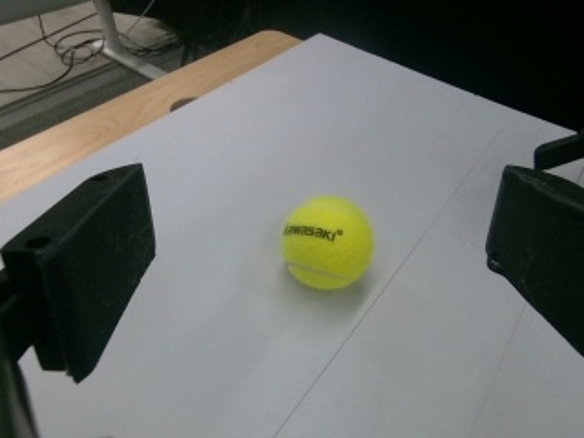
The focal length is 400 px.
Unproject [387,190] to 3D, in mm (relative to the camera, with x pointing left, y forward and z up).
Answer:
(-92, 380, 27)

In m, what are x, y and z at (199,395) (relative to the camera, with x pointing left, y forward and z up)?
(0.056, 0.241, -0.108)

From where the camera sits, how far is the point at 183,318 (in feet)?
0.904

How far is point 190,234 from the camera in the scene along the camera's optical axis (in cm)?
32.6

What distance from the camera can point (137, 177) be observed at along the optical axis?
0.090 metres

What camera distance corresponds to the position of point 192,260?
30.9cm

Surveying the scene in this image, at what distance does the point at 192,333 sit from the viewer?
0.268m

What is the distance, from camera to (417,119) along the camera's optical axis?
18.44 inches

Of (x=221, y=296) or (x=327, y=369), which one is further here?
(x=221, y=296)

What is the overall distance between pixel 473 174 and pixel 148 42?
201.6 cm

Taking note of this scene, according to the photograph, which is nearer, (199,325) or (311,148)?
(199,325)

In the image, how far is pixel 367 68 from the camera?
54.8cm

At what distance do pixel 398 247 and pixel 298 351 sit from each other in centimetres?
12.7

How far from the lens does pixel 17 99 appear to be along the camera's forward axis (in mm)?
1636

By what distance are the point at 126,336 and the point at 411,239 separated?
0.233m

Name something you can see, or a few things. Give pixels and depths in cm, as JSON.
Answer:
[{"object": "ball", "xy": [327, 241], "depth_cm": 25.8}]

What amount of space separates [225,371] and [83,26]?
2.435 metres

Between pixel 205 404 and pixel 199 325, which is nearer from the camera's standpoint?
pixel 205 404
